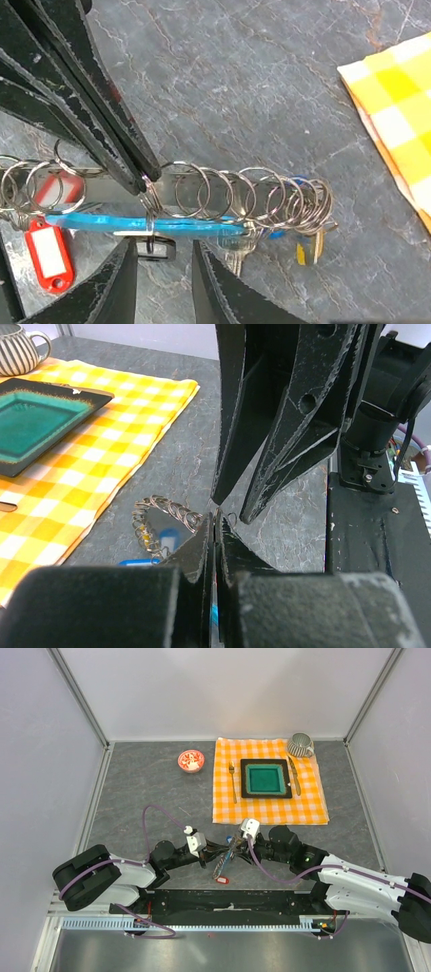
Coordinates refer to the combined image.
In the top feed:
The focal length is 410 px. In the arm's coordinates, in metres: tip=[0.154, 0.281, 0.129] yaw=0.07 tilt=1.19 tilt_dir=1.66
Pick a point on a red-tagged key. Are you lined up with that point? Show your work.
Red-tagged key: at (50, 254)
Going straight down, the gripper lands at: (177, 282)
Error right in the picture: about -0.080 m
Error up in the picture: about 0.019 m
Picture right, in the arm's axes = (cos(yaw), sin(yaw)) = (cos(0.07), sin(0.07)) = (0.998, 0.070)
Picture up, in the arm's axes = (-sin(yaw), cos(yaw)) = (-0.070, 0.998)
Move = error right * picture right + error up * picture up = -0.080 * (0.998, 0.070) + 0.019 * (-0.070, 0.998) = (-0.081, 0.013) m
Target = tip + move = (0.154, 0.281) + (-0.081, 0.013) = (0.073, 0.294) m
Distance to move = sqrt((-0.081)^2 + 0.013^2) = 0.082 m
Lined up (within 0.02 m)? 0.082 >= 0.02, so no
